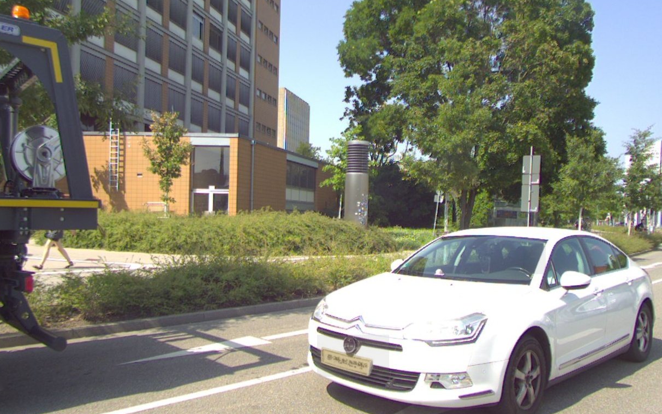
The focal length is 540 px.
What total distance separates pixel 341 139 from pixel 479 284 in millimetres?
21835

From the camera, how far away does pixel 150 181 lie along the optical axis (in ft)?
87.6

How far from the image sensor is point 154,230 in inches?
736

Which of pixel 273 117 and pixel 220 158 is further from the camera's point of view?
pixel 273 117

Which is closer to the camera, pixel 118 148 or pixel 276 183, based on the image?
pixel 118 148

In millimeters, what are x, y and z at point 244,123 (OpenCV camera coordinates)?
(-9159, -8442, 56635)

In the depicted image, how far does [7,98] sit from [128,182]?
22.4 metres

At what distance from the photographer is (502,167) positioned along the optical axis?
33249 mm

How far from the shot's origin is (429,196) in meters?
46.8

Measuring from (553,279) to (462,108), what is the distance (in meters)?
10.1

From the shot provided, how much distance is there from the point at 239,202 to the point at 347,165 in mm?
6907

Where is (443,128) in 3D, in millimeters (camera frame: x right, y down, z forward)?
(2963, -2001, 14770)

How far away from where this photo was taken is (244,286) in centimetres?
900

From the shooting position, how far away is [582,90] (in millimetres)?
33879

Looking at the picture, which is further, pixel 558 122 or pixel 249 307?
pixel 558 122

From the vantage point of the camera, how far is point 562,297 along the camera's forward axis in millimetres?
4752

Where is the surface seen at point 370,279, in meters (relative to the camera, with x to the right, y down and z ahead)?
(0.36, 0.66, 5.11)

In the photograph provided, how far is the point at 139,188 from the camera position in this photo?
26768mm

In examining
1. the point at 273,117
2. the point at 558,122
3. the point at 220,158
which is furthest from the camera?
the point at 273,117

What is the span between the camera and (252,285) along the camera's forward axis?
30.6 feet

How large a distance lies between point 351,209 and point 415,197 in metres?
25.6

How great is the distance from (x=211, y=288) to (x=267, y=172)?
2072 centimetres

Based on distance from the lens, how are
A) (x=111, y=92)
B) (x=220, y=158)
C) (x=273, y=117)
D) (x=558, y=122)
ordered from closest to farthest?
(x=111, y=92)
(x=220, y=158)
(x=558, y=122)
(x=273, y=117)
